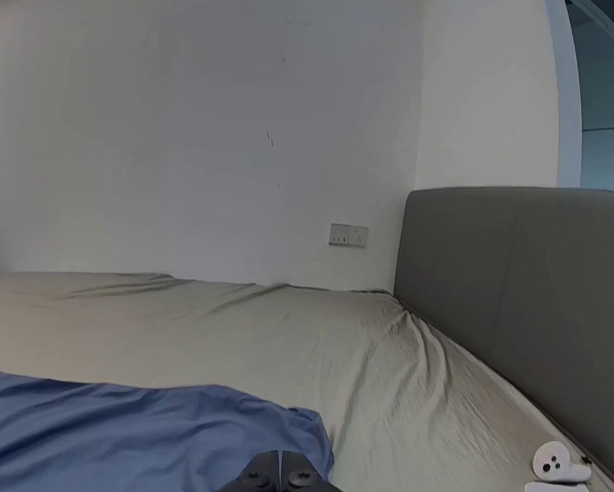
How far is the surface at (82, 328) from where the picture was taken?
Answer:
71.9 cm
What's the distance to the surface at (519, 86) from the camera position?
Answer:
78.8 cm
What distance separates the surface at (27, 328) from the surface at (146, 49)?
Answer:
129.5 cm
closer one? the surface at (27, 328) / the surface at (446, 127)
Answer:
the surface at (27, 328)
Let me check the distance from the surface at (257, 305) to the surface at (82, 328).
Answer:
58.7 cm
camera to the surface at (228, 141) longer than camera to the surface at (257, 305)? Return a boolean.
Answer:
true
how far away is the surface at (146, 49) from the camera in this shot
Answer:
123.2 cm
